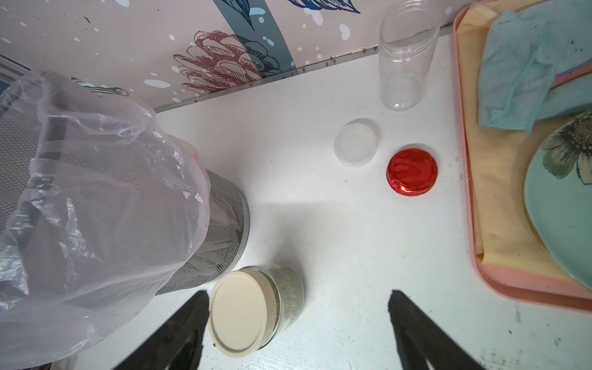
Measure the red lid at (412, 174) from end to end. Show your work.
Actual span: about 6.4 cm
Edges: (412, 148), (412, 196)
Span in the image = 196 - 148 = 48 px
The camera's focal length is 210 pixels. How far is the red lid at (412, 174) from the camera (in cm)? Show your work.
Depth = focal length * actual span / span in the image = 210 * 6.4 / 48 = 28.0 cm
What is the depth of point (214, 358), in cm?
34.7
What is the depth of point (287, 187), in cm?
37.3
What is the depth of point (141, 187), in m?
0.186
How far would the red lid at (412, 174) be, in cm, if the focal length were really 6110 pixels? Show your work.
Depth = focal length * actual span / span in the image = 6110 * 6.4 / 48 = 814.7 cm
